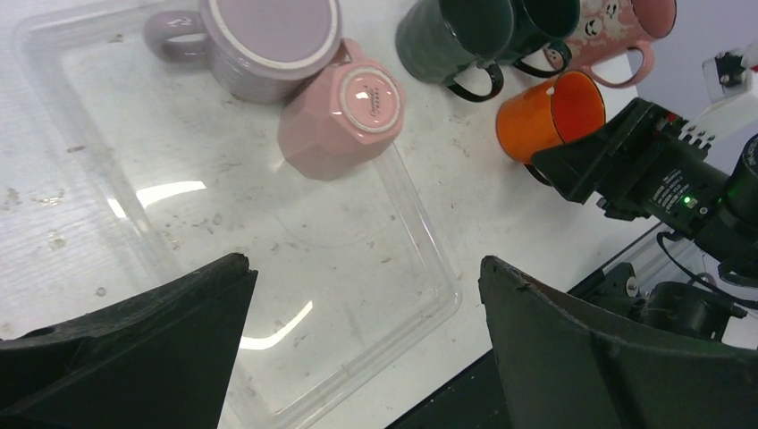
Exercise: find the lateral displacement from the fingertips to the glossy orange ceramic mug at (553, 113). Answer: Probably 18.5 centimeters to the right.
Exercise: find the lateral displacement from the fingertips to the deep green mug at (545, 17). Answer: Probably 19.3 centimeters to the right.
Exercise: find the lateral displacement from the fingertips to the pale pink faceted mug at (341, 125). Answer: Probably 2.1 centimeters to the left.
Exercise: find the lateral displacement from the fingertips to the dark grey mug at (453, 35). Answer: Probably 6.9 centimeters to the right.
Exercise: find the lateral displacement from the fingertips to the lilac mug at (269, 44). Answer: Probably 7.2 centimeters to the left.
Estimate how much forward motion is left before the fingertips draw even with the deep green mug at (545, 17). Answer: About 37.6 centimeters along the axis.
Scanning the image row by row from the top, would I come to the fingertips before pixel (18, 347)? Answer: Yes.
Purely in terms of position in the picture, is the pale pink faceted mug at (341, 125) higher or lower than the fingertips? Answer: In the picture, the pale pink faceted mug at (341, 125) appears higher than the fingertips.
